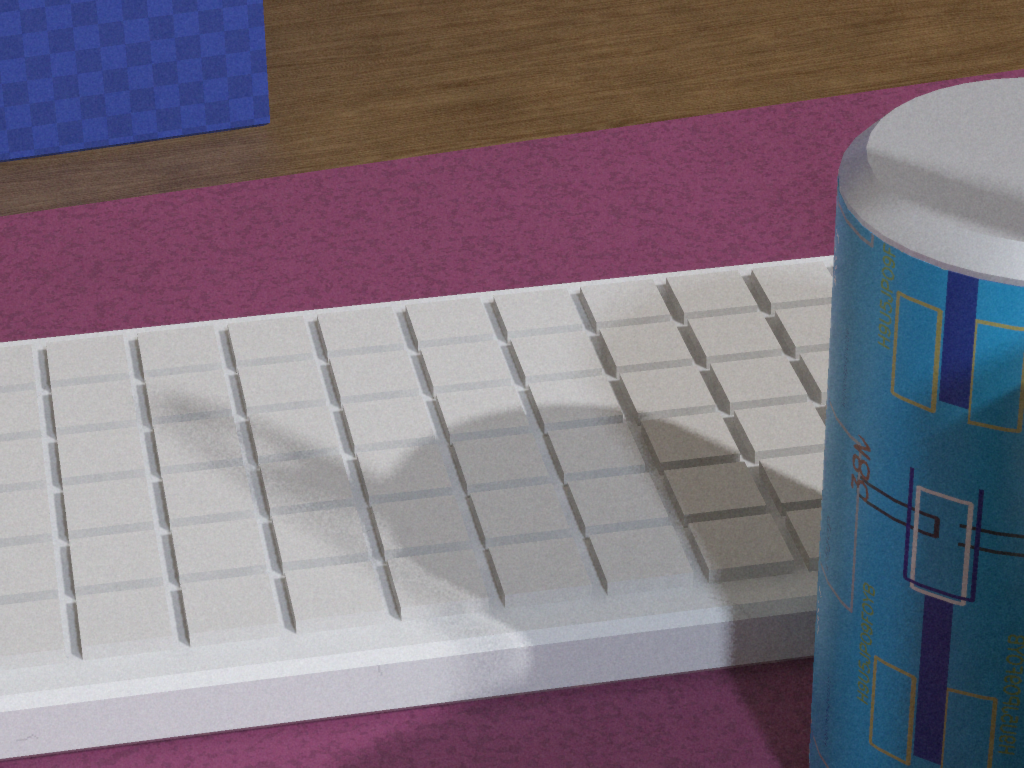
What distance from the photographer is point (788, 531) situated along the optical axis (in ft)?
1.797

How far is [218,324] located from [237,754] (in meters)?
0.132

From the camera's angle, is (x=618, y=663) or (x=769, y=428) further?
(x=769, y=428)

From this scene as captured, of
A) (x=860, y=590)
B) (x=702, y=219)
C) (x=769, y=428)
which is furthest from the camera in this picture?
(x=702, y=219)

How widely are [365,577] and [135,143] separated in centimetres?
202.4

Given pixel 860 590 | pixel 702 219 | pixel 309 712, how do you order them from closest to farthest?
1. pixel 860 590
2. pixel 309 712
3. pixel 702 219

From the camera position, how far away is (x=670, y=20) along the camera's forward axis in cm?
273.4

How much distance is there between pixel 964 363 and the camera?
42.4 centimetres

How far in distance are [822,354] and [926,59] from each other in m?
2.095

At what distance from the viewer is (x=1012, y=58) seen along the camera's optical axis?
8.694 feet

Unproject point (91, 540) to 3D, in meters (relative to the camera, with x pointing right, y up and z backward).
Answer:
(-0.078, -0.029, -0.542)

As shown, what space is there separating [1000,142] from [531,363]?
17.2 cm

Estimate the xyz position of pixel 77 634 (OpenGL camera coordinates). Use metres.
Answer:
(-0.078, -0.045, -0.522)

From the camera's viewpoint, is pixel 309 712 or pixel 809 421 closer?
pixel 309 712

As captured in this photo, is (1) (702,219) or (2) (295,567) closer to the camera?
(2) (295,567)

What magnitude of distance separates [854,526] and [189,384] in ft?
0.598

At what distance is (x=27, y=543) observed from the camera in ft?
1.788

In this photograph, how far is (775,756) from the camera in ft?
1.677

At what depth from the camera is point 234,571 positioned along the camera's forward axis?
53.4 centimetres

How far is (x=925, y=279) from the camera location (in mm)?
422

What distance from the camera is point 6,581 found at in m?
0.531

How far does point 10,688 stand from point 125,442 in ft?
0.255

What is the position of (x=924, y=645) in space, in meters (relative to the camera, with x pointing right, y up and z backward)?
(0.064, -0.041, -0.452)
